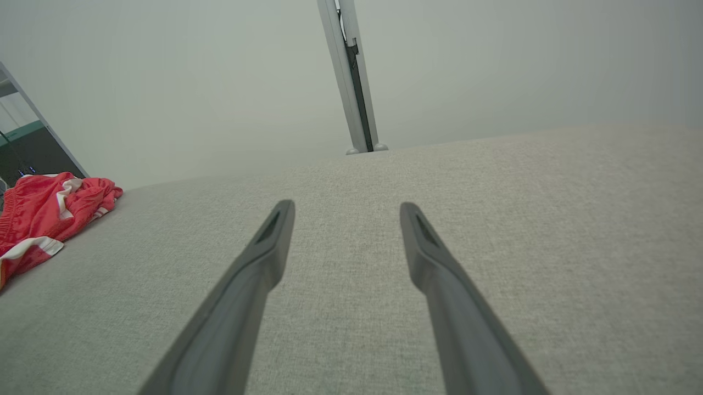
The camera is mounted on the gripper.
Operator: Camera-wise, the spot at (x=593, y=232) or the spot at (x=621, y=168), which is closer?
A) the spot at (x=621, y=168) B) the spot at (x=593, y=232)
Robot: B
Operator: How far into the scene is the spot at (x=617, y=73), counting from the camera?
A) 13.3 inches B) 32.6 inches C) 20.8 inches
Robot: C
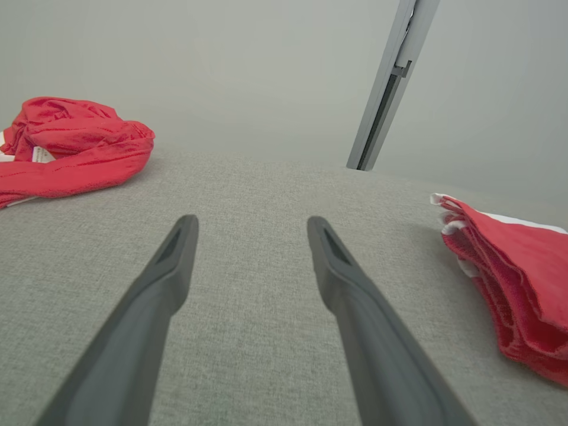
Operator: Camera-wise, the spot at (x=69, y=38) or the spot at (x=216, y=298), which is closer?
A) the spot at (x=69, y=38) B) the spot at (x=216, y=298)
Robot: B
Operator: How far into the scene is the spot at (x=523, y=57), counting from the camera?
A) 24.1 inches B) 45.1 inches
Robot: A
